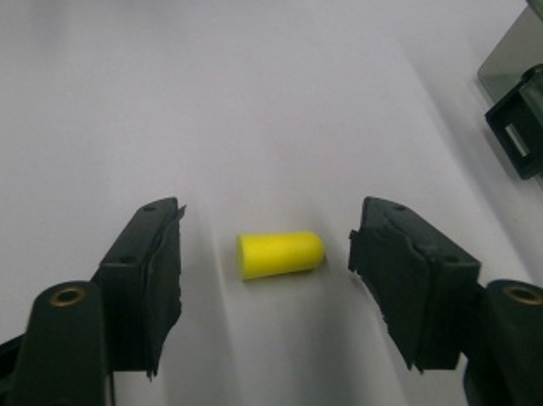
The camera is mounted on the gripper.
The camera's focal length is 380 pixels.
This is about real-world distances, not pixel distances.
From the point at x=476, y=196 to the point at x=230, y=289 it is 8.8 cm.
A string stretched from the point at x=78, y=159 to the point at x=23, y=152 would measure 1.9 cm.
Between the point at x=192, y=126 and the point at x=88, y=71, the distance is 4.9 cm.
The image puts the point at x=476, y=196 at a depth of 13.2 cm.
